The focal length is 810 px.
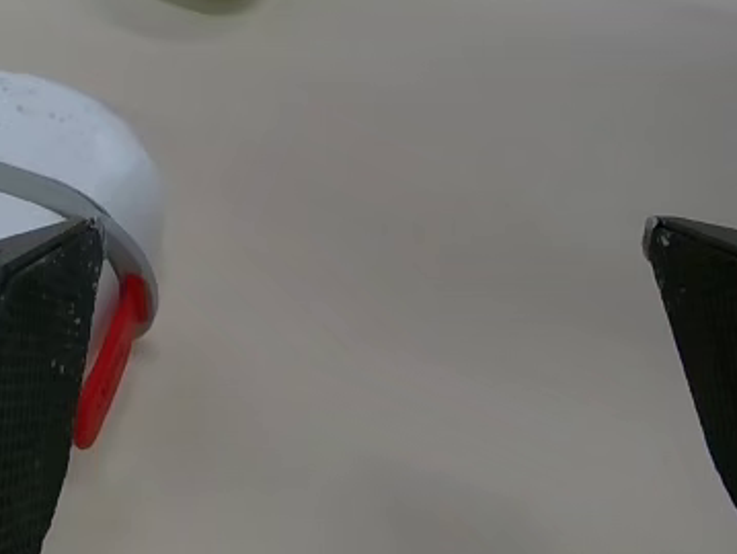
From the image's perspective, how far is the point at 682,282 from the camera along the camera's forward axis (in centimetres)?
9.8

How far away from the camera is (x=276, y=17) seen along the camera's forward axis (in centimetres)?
25.1

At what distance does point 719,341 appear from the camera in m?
0.090

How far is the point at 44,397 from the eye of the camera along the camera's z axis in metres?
0.080

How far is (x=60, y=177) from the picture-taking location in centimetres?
14.5

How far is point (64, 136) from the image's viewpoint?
152 millimetres

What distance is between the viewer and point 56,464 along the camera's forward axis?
0.278ft

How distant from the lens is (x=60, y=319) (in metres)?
0.085

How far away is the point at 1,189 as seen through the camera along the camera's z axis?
0.462 feet
